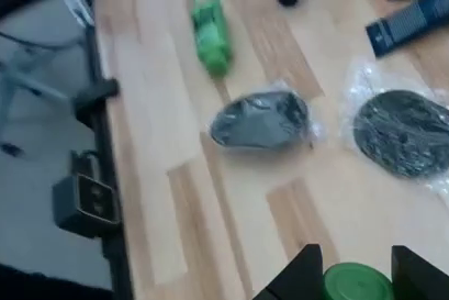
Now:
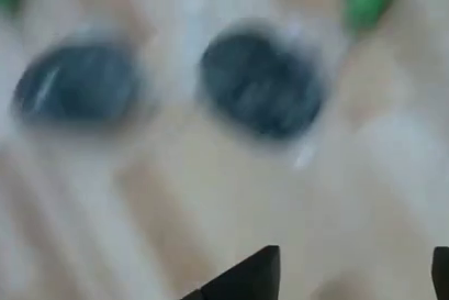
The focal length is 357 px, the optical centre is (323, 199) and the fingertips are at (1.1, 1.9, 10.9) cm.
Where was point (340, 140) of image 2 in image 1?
out of view
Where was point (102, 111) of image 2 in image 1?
[270, 144]
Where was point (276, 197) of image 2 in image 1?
[410, 222]
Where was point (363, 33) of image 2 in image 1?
out of view
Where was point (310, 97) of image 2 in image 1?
[447, 146]
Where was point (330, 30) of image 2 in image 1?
out of view
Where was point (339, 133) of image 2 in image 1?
out of view
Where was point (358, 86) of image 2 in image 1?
out of view
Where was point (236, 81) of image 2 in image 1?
[383, 130]
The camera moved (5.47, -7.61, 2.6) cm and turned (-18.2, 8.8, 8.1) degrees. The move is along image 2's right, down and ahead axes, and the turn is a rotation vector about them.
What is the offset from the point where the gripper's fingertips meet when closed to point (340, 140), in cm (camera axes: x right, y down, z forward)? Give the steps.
Match in image 1: out of view, so can't triangulate
Depth by eye ≈ 25.2 cm
Right of the camera = (x − centre x) × depth / focal length = (340 − 323) × 25.2 / 357 = 1.2 cm
Down from the camera = (y − centre y) × depth / focal length = (140 − 199) × 25.2 / 357 = -4.2 cm
Offset = (right, down, depth) − fingertips = (1.2, -4.2, 25.2) − (1.1, 1.9, 10.9) = (0.1, -6.1, 14.3) cm
Is that point where the fingertips would close? no
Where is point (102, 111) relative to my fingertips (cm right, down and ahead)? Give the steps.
Match in image 1: (270, 144)
Lens distortion: small
Without the rotation = (270, 144) rotated by (18.2, -8.8, -8.1) degrees = (186, 27)
Parallax in x = 186 − 102 = 84 px
Pixels from centre = 186 − 323 = -137 px
Depth = (focal length × move right − pixels from centre × move ahead) / parallax = (357 × 5.47 − (-137) × 2.6) / 84 = (1952.79 − (-356.2)) / 84 = 2308.99 / 84 = 27.5 cm
Right of the camera ≈ -17.2 cm
Down from the camera ≈ -6.9 cm
Offset = (right, down, depth) − fingertips = (-17.2, -6.9, 27.5) − (1.1, 1.9, 10.9) = (-18.3, -8.8, 16.6) cm
Is that point where the fingertips would close? no
